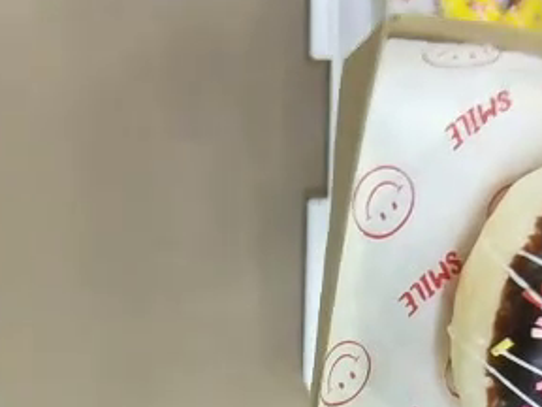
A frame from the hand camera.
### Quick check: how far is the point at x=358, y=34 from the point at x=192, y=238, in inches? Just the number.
7.5

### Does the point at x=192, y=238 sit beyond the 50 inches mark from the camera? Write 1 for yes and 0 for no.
0

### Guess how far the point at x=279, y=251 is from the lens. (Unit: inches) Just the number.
20.3

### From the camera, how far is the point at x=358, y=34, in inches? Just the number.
18.5

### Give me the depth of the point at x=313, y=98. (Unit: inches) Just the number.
19.3

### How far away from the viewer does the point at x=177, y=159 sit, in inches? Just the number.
19.2

